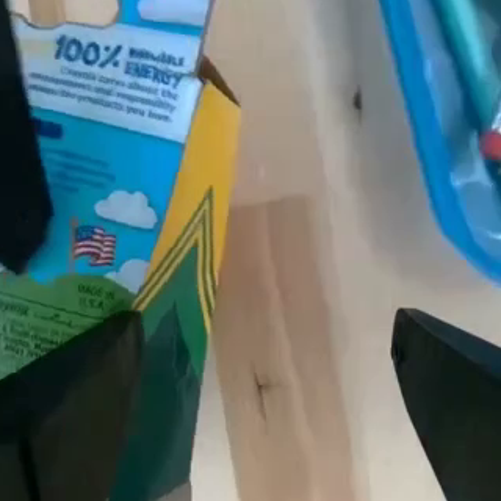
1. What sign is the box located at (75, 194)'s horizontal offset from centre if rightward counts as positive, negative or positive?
negative
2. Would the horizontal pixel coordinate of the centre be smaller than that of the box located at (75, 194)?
no
